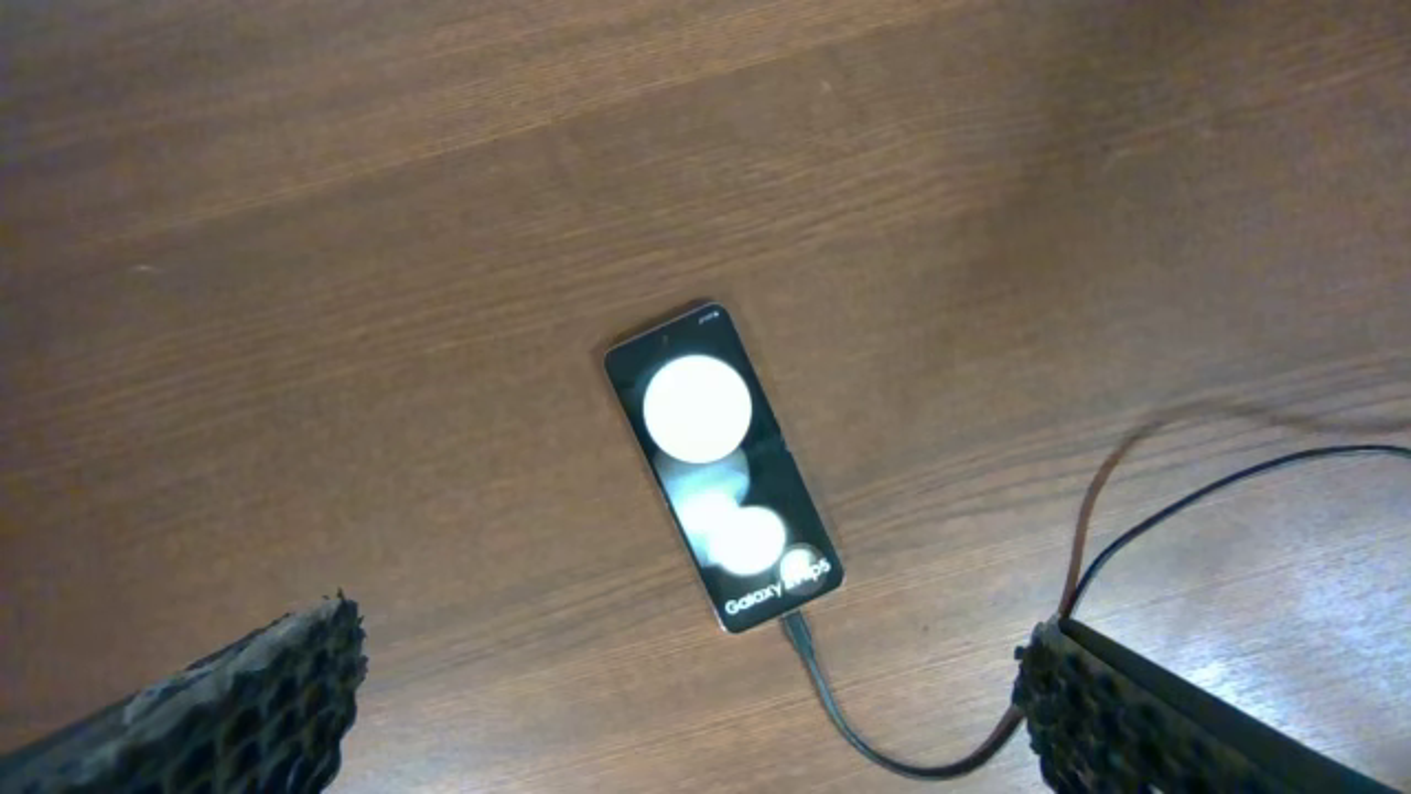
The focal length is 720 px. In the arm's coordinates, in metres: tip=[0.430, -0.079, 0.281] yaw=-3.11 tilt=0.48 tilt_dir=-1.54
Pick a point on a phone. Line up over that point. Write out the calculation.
Phone: pixel (724, 466)
Going straight down, the gripper lands at: (703, 477)
Error right in the image ≈ 0.011 m
Error up in the image ≈ 0.006 m
Image right, in the arm's axes = (cos(yaw), sin(yaw)) = (cos(-3.11), sin(-3.11)) = (-1.000, -0.032)
Image up, in the arm's axes = (-sin(yaw), cos(yaw)) = (0.032, -1.000)
Move = error right · image right + error up · image up = 0.011 · (-1.000, -0.032) + 0.006 · (0.032, -1.000) = (-0.011, -0.006) m
Target = tip + move = (0.430, -0.079) + (-0.011, -0.006) = (0.419, -0.085) m
Distance to move = √((-0.011)² + (-0.006)²) = 0.013 m
Lined up before moving (within 0.02 m)? 0.013 < 0.02, so yes
